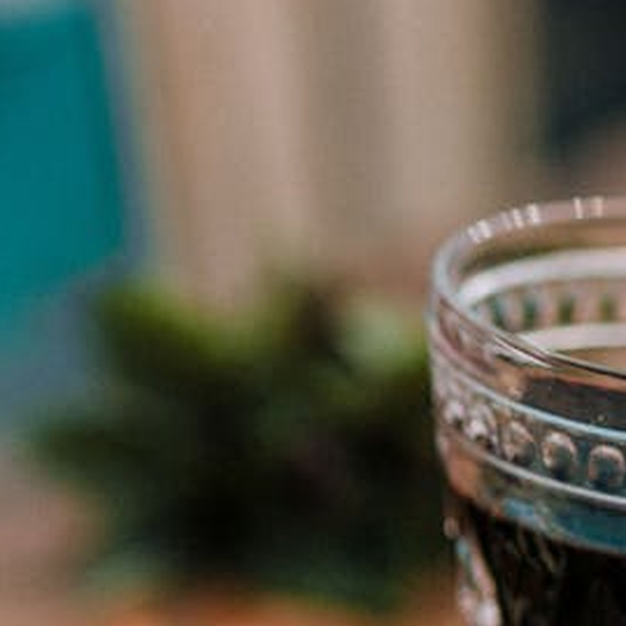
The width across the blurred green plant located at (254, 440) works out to nine centimetres.
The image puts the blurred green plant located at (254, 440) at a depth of one hundred four centimetres.
